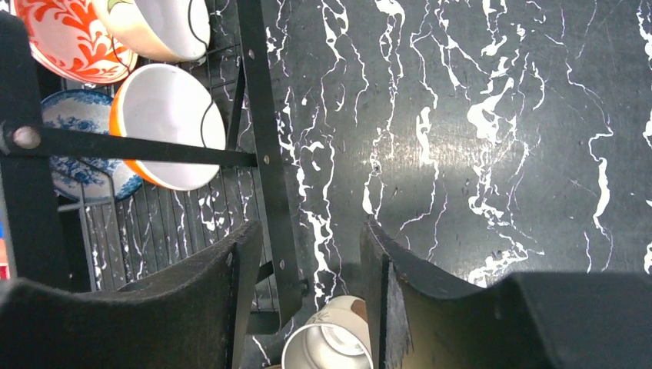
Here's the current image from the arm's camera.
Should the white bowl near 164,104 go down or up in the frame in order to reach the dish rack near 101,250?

down

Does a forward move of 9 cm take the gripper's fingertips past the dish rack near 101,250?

nope

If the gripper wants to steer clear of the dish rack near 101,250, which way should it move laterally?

right

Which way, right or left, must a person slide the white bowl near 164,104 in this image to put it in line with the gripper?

right

